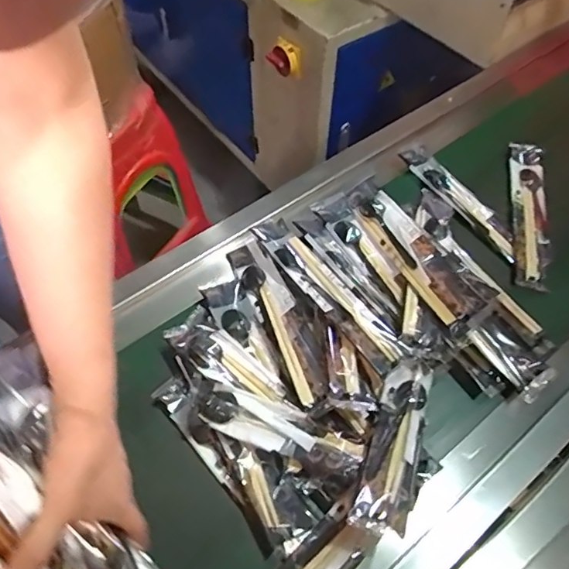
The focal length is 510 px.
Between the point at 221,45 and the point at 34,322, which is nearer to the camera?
the point at 34,322

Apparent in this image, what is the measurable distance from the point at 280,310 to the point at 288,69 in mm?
660

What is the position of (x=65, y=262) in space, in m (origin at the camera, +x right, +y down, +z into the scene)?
(-0.141, -0.014, 0.332)

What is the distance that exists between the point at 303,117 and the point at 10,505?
91.2 cm

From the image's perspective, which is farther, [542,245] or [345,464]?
[542,245]

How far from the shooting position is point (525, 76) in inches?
37.84

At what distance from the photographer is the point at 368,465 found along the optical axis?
45.2 centimetres

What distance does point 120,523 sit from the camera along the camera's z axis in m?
0.39

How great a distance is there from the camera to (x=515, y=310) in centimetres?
59.7

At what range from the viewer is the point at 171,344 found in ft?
1.75

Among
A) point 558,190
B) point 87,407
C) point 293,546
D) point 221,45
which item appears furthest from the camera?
point 221,45

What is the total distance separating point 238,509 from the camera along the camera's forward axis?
0.48 metres

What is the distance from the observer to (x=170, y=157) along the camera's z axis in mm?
1082

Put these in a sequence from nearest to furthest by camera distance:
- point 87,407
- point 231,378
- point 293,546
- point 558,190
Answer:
point 87,407 → point 293,546 → point 231,378 → point 558,190

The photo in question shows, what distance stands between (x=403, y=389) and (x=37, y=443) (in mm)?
328

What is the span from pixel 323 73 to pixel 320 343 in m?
0.63

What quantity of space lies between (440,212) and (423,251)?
91 mm

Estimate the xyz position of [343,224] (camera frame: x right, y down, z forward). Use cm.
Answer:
(7.2, -7.3, 62.7)

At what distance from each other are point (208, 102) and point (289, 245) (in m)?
1.05

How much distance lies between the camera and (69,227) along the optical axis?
328mm

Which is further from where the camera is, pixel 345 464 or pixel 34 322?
pixel 345 464

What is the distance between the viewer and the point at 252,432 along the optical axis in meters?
0.47

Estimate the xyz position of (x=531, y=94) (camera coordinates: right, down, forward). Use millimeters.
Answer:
(465, -357, 970)
